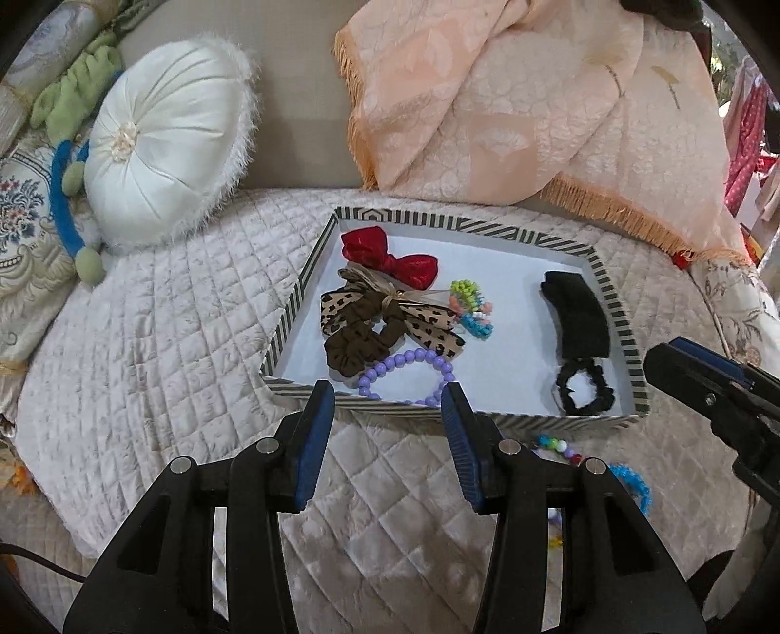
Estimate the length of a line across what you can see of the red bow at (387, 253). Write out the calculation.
Real size: about 10.9 cm
Endpoints: (342, 234), (436, 275)
Size in the image = sqrt((436 - 342)^2 + (275 - 234)^2) = 103 px
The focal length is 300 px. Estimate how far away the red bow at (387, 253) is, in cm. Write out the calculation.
Depth = focal length * real size / size in the image = 300 * 10.9 / 103 = 31.7 cm
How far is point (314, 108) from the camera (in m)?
0.384
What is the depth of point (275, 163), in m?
0.458
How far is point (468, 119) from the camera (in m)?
0.344
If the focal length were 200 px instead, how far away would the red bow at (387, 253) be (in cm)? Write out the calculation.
Depth = focal length * real size / size in the image = 200 * 10.9 / 103 = 21.2 cm
